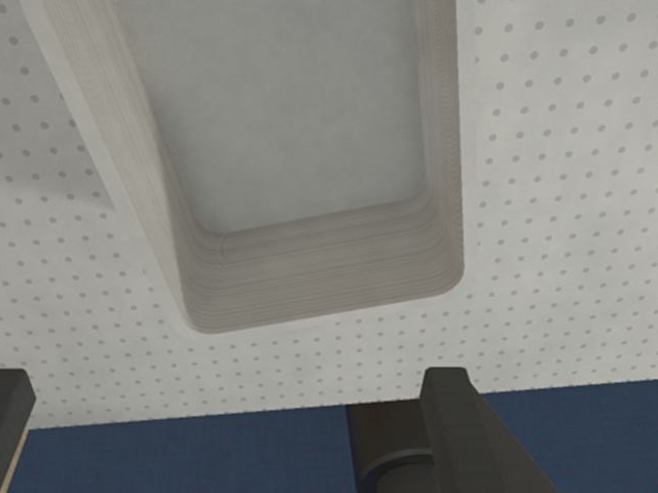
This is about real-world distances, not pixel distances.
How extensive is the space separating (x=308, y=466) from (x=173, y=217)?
48.7cm

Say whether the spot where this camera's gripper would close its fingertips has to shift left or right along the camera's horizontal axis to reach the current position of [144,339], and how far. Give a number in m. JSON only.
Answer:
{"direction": "left", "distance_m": 0.098}

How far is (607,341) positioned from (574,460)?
0.328 meters

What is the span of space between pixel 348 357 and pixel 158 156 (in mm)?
199

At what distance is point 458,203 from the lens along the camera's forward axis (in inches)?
9.64

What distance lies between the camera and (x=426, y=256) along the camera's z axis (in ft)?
0.939

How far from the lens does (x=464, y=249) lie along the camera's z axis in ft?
0.820

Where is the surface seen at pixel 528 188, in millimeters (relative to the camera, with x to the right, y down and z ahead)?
(108, -32, 333)

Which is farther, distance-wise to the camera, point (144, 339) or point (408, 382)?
point (408, 382)

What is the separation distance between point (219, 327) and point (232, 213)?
7.4 centimetres

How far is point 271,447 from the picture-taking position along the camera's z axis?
704 millimetres

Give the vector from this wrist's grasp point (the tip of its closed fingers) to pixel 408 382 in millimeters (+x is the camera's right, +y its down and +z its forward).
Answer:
(77, 67, 302)

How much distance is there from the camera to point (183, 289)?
0.273 meters

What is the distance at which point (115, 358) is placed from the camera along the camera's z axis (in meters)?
0.388

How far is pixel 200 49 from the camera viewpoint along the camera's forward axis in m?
0.266

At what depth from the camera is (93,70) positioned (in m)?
0.210

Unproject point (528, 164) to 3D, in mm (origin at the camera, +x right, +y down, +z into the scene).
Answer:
(105, -43, 323)

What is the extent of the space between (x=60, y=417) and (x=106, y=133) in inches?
11.34

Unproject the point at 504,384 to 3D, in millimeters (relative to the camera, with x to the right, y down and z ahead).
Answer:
(125, 99, 437)

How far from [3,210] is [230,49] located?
15.3 cm

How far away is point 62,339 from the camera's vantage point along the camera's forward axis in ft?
1.223
